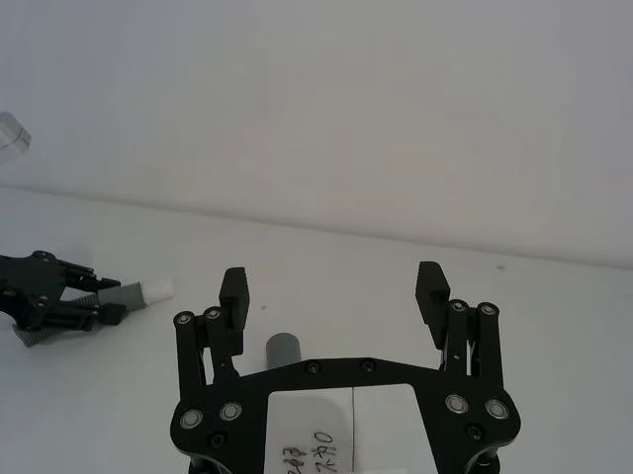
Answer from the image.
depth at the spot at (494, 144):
39 centimeters.
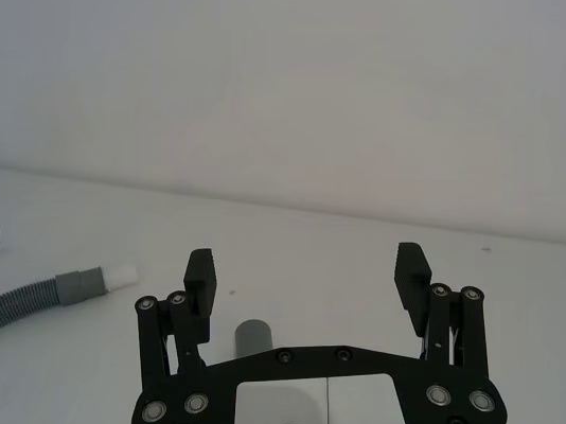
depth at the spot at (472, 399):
11 centimeters.
